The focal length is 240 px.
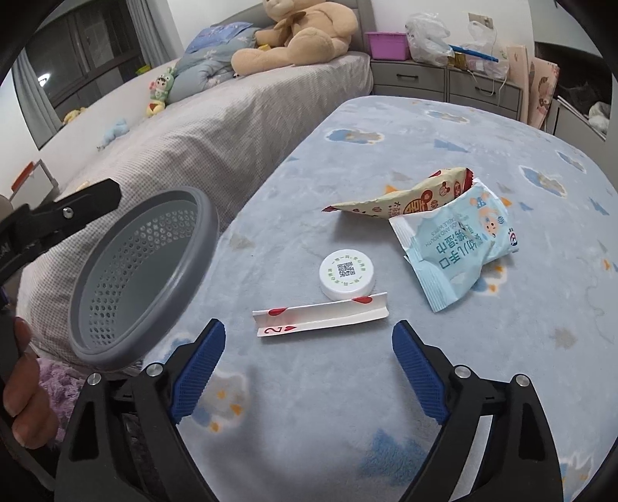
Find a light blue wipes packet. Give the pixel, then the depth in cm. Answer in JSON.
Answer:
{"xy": [456, 247], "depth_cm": 13.2}

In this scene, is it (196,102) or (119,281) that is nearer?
(119,281)

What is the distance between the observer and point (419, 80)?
959 mm

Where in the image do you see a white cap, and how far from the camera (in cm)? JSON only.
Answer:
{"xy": [347, 274], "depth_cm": 15.8}

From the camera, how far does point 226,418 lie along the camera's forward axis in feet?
0.39

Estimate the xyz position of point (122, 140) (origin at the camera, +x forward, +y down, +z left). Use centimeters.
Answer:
(75.7, -56.4, 88.9)

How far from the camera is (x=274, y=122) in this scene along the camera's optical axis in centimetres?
58.7

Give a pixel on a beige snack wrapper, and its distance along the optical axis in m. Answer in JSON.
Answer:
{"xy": [402, 199], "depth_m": 0.157}

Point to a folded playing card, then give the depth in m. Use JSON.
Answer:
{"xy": [321, 317], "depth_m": 0.142}

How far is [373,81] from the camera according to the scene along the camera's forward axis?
1.09 meters

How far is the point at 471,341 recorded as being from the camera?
0.390 ft

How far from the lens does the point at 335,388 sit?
12.3cm

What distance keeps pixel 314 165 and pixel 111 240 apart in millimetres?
339

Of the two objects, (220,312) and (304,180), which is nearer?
(220,312)

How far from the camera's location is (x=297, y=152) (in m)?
0.31

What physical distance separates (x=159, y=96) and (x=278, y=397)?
1.88 metres

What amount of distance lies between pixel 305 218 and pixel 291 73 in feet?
2.40

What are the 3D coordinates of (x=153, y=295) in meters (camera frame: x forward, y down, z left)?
(0.367, 0.068, 0.289)

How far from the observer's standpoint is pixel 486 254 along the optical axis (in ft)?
0.42

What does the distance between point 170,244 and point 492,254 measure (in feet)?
1.42

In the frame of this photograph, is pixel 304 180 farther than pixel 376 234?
Yes
